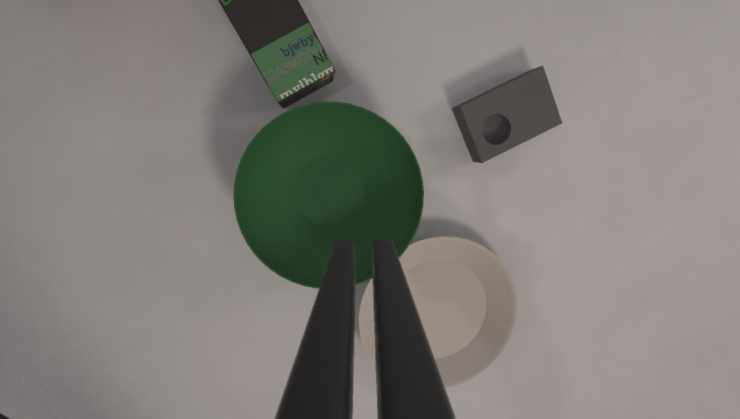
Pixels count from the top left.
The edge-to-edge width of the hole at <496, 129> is 2.5 centimeters.
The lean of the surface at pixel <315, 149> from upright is 55°.
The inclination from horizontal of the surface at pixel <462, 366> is 26°.
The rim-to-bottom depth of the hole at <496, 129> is 1.0 centimeters.
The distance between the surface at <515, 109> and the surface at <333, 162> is 15.1 centimeters.
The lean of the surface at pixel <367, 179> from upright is 57°.
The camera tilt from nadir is 13°.
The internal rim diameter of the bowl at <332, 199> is 13.1 centimeters.
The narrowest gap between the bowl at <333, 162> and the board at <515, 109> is 5.9 centimeters.
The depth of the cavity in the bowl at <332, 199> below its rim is 4.4 centimeters.
